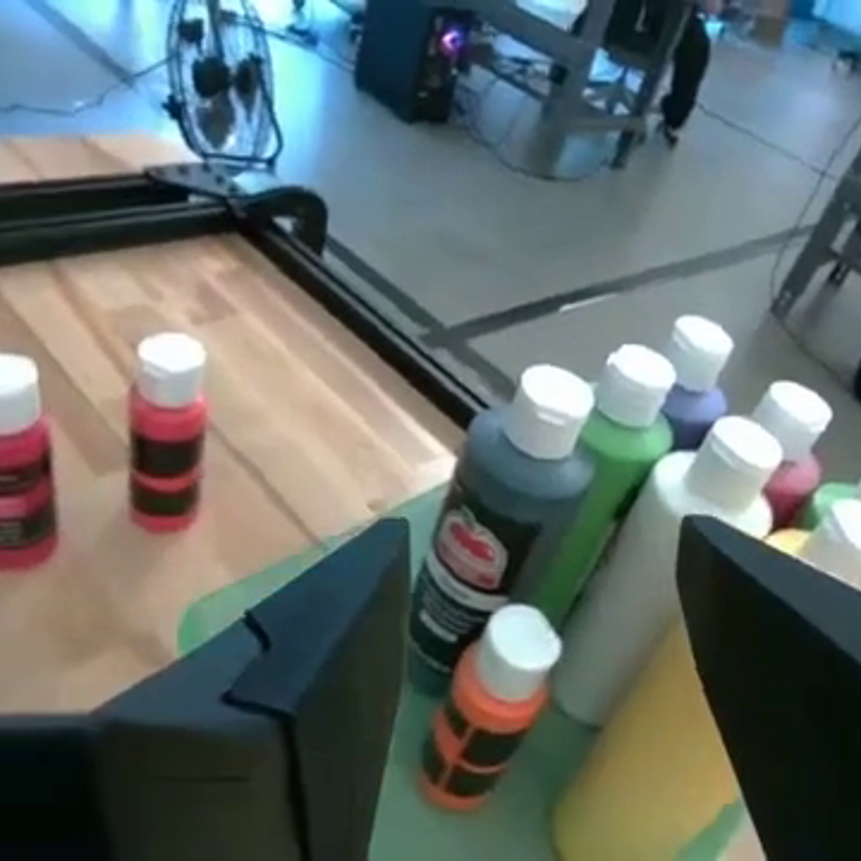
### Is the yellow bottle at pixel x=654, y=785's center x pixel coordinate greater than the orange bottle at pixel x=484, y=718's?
Yes

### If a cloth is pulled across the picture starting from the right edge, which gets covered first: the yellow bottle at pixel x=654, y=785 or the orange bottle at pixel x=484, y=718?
The yellow bottle

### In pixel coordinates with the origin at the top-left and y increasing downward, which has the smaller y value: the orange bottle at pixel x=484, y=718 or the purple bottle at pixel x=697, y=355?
The purple bottle

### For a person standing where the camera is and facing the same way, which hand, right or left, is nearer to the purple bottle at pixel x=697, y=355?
Right

